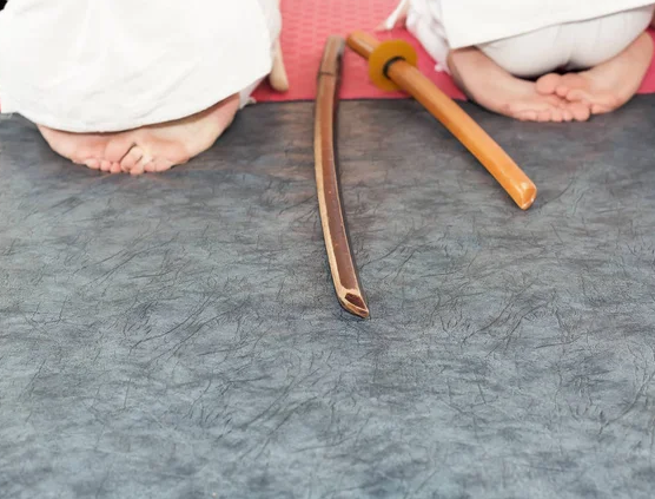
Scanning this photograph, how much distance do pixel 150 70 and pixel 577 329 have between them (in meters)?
0.78

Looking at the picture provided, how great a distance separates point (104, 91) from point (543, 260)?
741 millimetres

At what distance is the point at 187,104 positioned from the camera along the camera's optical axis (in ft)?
4.29

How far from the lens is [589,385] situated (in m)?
0.87

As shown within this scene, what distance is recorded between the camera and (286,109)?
5.03ft

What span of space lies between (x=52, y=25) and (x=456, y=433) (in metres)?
0.91

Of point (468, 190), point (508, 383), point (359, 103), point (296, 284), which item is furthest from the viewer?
point (359, 103)

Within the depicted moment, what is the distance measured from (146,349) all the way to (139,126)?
0.53m

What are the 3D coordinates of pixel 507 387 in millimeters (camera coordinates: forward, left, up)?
(871, -203, -156)

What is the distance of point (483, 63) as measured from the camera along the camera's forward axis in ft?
4.86

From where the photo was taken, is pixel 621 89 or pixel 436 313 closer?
pixel 436 313

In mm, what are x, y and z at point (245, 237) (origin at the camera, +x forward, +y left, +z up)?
(1140, 121, 17)

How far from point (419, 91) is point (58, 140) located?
0.65m

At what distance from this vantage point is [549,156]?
1.33 m

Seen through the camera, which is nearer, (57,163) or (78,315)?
(78,315)

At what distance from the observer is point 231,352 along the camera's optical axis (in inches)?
36.6

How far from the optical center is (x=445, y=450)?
0.80 m

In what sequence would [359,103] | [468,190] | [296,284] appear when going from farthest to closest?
[359,103] > [468,190] > [296,284]

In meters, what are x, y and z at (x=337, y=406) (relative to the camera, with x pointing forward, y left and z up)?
(0.85, -0.01, -0.17)

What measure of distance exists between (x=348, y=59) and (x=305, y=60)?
0.10m

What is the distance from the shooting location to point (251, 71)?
134 centimetres

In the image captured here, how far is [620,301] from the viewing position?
0.99 metres
